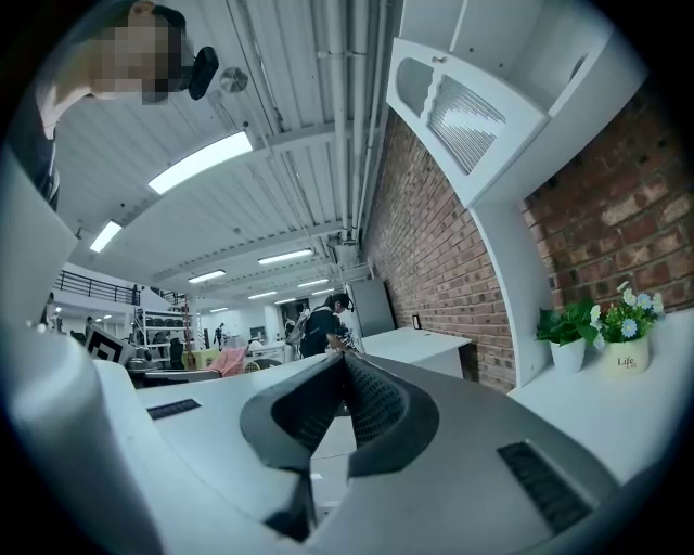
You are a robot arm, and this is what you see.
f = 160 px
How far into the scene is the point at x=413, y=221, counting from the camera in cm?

127

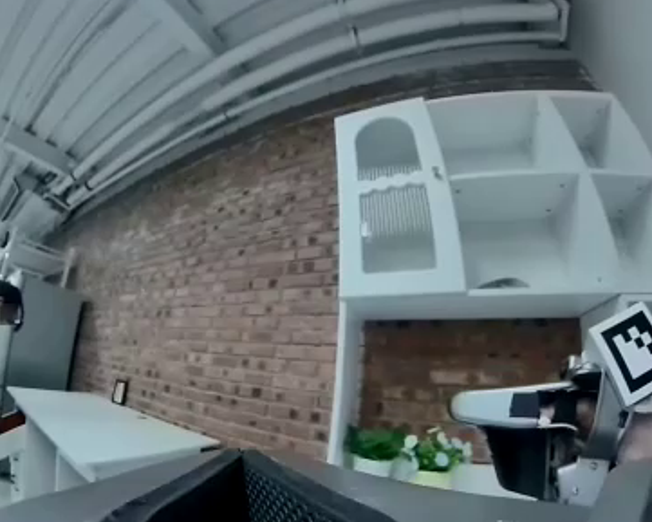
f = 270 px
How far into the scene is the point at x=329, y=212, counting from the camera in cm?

124

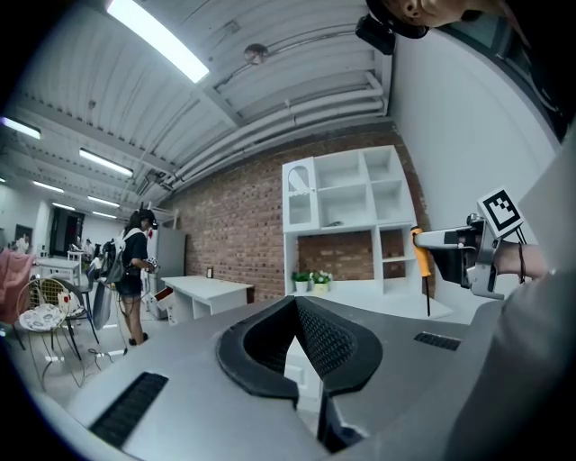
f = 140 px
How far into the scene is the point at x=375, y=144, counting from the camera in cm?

124

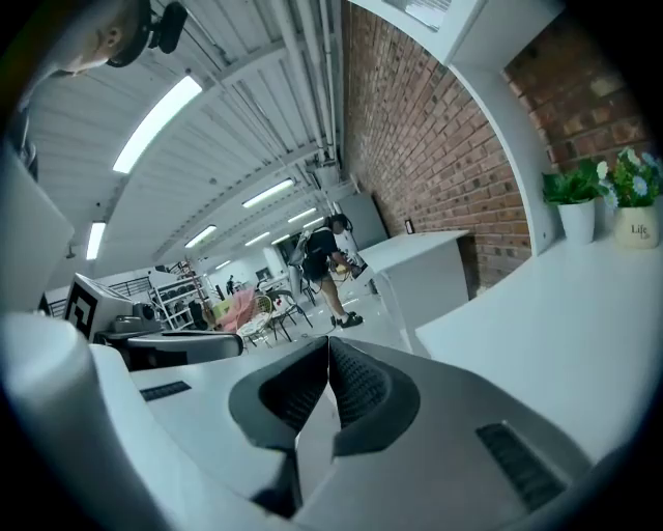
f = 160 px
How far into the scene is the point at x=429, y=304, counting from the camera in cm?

82

